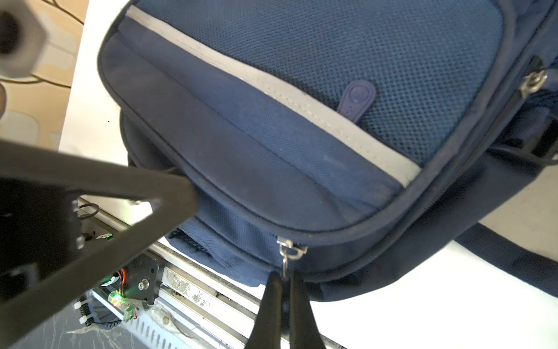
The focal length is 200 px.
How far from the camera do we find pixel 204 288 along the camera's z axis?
25.8 centimetres

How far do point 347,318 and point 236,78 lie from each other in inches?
8.84

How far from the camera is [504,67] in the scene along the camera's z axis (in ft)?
0.210

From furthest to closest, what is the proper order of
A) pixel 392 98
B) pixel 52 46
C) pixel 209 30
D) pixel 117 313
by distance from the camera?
pixel 52 46, pixel 117 313, pixel 209 30, pixel 392 98

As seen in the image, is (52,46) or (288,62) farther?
(52,46)

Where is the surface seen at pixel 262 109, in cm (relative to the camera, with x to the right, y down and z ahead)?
(-0.9, -2.5, 8.7)

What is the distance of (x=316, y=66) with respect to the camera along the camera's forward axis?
3.27 inches

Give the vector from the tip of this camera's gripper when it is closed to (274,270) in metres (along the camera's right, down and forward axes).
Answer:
(-0.003, -0.004, 0.002)

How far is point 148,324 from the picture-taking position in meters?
0.279

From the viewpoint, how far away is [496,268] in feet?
0.530

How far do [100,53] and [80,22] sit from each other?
0.456 meters

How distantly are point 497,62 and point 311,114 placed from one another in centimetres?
6.2

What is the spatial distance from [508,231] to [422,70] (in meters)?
0.183

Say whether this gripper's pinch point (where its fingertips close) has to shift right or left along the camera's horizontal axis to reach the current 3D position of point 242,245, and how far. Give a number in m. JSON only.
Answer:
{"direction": "left", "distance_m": 0.020}

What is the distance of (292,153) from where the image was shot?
3.22 inches

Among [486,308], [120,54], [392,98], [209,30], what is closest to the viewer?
[392,98]

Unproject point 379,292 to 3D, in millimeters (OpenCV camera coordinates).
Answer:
(94, 111, 188)

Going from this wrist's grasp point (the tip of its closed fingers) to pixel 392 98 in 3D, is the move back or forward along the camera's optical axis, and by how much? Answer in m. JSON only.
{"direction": "back", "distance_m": 0.022}

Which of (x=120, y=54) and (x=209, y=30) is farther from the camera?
(x=120, y=54)

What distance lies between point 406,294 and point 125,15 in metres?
0.318

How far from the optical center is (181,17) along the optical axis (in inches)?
4.75

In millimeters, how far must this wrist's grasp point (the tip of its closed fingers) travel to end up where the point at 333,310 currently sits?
145

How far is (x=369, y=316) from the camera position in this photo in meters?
0.190

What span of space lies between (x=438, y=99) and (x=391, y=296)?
0.185 m

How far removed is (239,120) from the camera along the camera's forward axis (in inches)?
3.60

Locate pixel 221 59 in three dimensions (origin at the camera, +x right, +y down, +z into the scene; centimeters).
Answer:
(-3.1, -5.3, 10.0)

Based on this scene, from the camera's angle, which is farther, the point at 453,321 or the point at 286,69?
the point at 453,321
